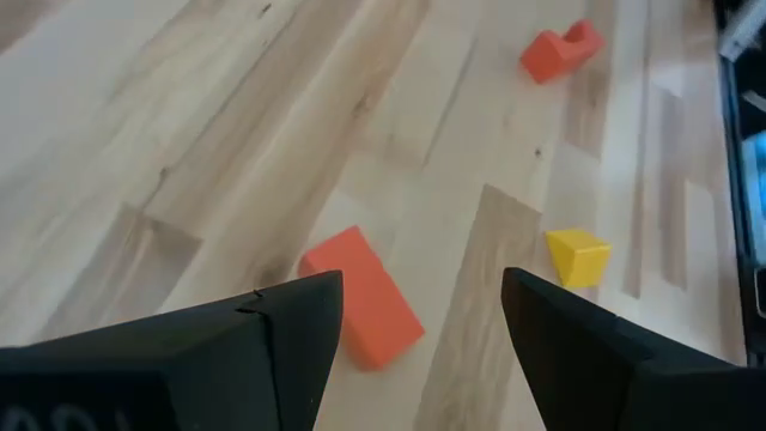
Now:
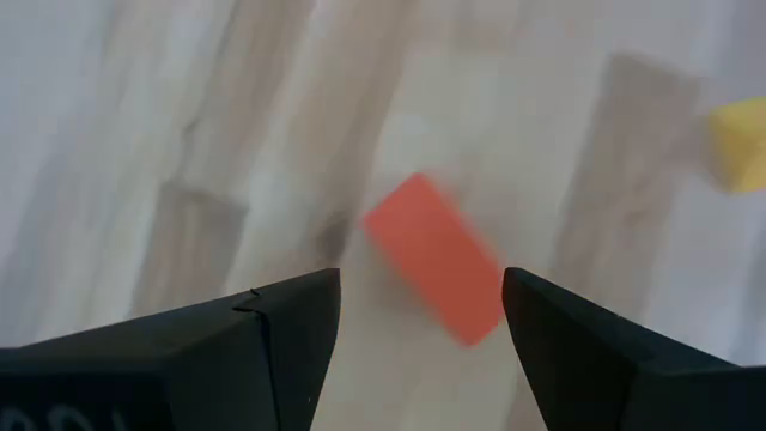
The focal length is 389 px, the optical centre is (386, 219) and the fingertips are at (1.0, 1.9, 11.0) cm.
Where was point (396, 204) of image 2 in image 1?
[336, 244]
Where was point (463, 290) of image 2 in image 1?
[383, 320]
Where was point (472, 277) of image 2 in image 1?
[390, 311]
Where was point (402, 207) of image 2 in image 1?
[340, 248]
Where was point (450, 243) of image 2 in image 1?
[375, 282]
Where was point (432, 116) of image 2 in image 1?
[364, 200]
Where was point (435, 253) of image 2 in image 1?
[362, 287]
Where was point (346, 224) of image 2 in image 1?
[283, 269]
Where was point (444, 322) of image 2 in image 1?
[364, 344]
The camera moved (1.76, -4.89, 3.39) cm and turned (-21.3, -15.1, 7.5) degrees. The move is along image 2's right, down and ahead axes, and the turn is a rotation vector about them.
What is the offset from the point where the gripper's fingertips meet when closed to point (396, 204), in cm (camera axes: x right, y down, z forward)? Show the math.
Match in image 1: (336, 244)
Lens distortion: small
Without the rotation = (336, 244) rotated by (21.3, 15.1, -7.5) degrees = (434, 95)
Disparity in y = 95 - 204 = -109 px
Pixels from centre = 95 - 219 = -124 px
Depth = (focal length · move down - pixels from centre · move ahead) / disparity = (389 · (-4.89) - (-124) · 3.39) / (-109) = (-1902.21 - (-420.36)) / (-109) = -1481.85 / (-109) = 13.6 cm
Right of the camera = (x - centre x) · depth / focal length = (396 - 386) · 13.6 / 389 = 0.3 cm
Down from the camera = (y - centre y) · depth / focal length = (204 - 219) · 13.6 / 389 = -0.5 cm
From the fingertips = (right, down, depth) - fingertips = (0.3, -0.5, 13.6) - (1.0, 1.9, 11.0) = (-0.7, -2.4, 2.6) cm
Is that point where the fingertips would close? no
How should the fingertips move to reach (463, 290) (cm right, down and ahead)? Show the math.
Match in image 1: (383, 320)
Lens distortion: small
Without the rotation = (383, 320) rotated by (21.3, 15.1, -7.5) degrees = (491, 166)
Disparity in y = 166 - 290 = -124 px
Pixels from centre = 166 - 219 = -53 px
Depth = (focal length · move down - pixels from centre · move ahead) / disparity = (389 · (-4.89) - (-53) · 3.39) / (-124) = (-1902.21 - (-179.67)) / (-124) = -1722.54 / (-124) = 13.9 cm
Right of the camera = (x - centre x) · depth / focal length = (463 - 386) · 13.9 / 389 = 2.8 cm
Down from the camera = (y - centre y) · depth / focal length = (290 - 219) · 13.9 / 389 = 2.5 cm
From the fingertips = (right, down, depth) - fingertips = (2.8, 2.5, 13.9) - (1.0, 1.9, 11.0) = (1.8, 0.6, 2.9) cm
Is that point where the fingertips would close? no
